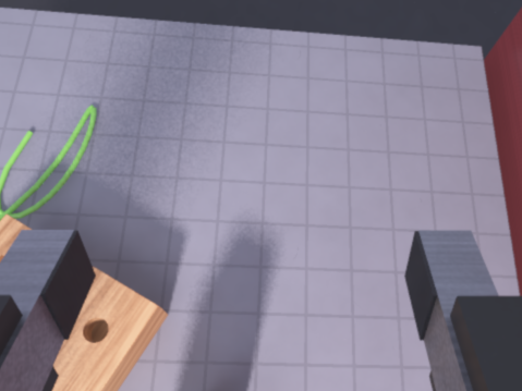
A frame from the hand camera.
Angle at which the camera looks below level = 68°
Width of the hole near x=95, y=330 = 0.8 in
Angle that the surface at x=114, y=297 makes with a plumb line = 90°
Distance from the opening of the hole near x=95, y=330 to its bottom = 0.9 in
